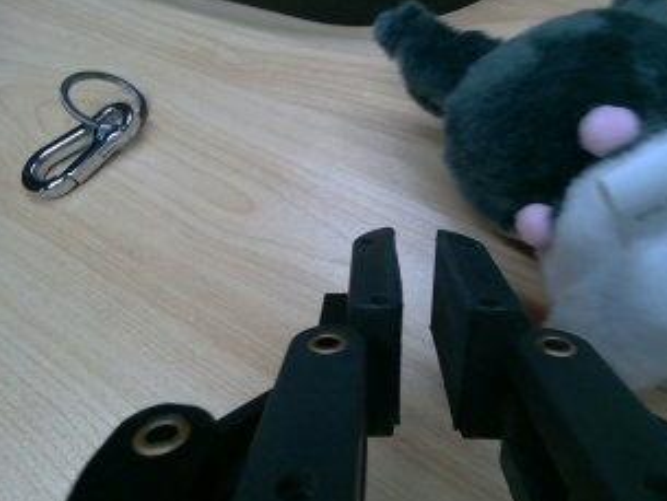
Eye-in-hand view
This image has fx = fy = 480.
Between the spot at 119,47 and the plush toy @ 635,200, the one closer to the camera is the plush toy @ 635,200.
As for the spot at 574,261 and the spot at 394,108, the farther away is the spot at 394,108.
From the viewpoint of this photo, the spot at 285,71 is 19.7 cm away.
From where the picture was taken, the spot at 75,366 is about 14.4 cm away.
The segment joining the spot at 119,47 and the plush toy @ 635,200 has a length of 23.0 cm.
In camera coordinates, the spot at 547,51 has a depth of 10.7 cm.
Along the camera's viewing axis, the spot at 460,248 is 9.2 cm out.
